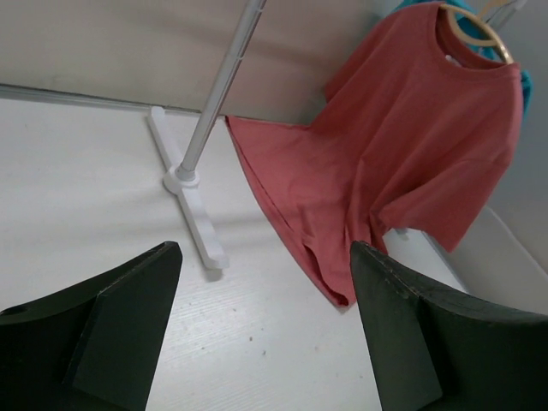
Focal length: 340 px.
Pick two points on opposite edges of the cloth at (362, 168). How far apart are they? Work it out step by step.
True size ≈ 47.4 cm
Endpoints: (273, 225), (519, 69)
Apparent size = √((519 - 273)² + (225 - 69)²) = 291 px
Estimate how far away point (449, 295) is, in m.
0.08
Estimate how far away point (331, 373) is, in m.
0.50
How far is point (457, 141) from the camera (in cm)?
59.2
